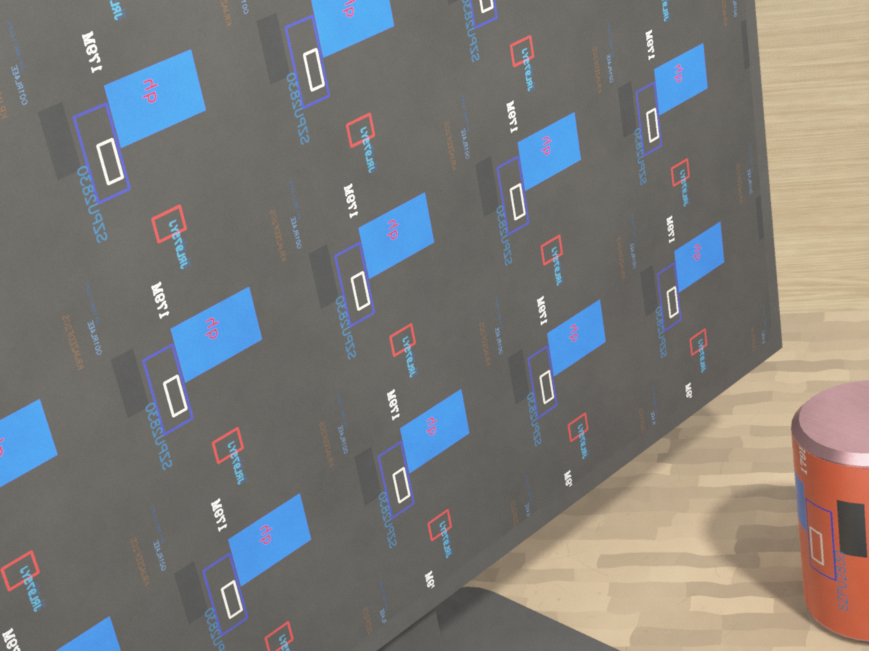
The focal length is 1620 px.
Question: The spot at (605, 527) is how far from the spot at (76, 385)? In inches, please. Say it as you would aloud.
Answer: Sixteen inches

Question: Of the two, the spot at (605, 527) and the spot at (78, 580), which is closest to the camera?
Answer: The spot at (78, 580)

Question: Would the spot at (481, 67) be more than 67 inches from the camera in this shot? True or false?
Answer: False

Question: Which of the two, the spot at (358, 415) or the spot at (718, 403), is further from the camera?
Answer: The spot at (718, 403)

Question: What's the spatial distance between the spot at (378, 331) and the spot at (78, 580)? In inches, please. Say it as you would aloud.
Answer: Six inches

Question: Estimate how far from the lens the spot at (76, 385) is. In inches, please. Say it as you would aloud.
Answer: Twenty-three inches

